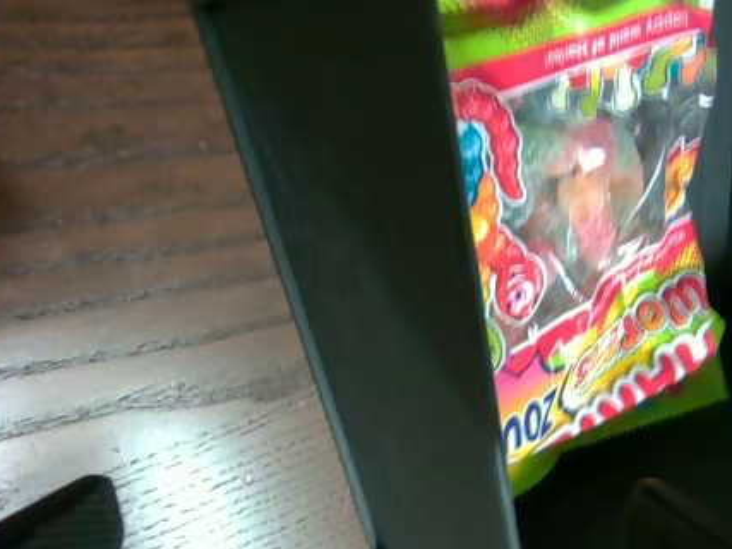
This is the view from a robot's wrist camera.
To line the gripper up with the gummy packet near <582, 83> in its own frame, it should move 0.058 meters to the right and 0.061 meters up.
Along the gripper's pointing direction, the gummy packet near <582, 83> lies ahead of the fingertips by 0.088 meters.
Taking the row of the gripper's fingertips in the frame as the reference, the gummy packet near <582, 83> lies above it.
